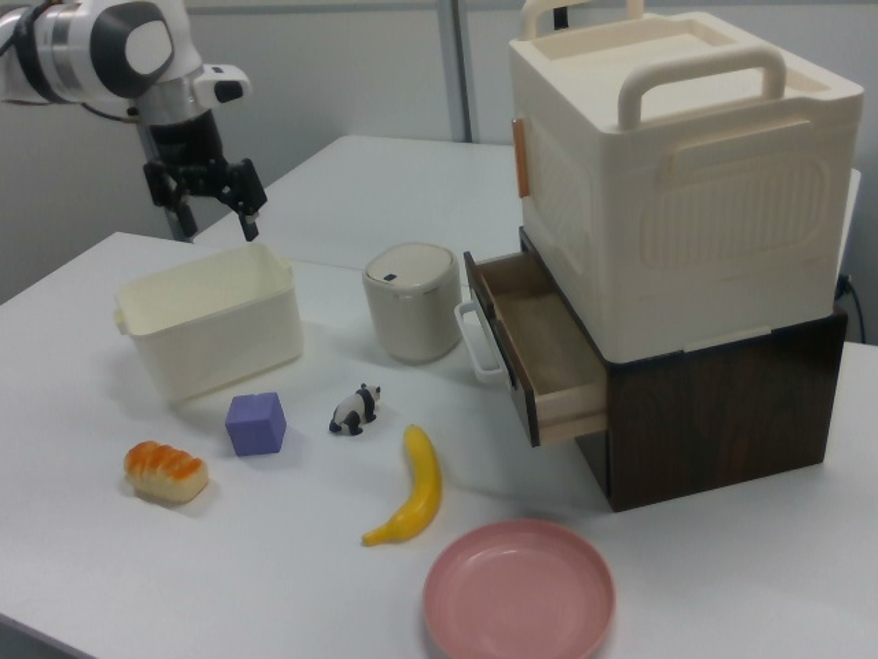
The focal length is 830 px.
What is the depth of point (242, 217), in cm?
102.7
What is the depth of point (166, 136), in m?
0.953
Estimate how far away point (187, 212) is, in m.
1.073
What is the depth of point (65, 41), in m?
0.802
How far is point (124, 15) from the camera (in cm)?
81.5
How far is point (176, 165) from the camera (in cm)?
97.5
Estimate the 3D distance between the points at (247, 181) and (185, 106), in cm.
11.1
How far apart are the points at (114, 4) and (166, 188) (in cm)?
28.5
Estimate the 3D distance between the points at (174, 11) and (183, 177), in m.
0.198
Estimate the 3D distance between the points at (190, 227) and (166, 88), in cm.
21.4
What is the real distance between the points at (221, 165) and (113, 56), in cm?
21.3
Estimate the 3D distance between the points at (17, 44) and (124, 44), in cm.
11.1
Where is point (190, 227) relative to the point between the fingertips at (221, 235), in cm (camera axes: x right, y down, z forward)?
-4.3, -1.2, 0.7
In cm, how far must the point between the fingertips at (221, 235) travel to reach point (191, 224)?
4.5
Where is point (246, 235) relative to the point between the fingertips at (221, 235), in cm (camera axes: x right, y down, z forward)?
3.9, 0.3, -2.9
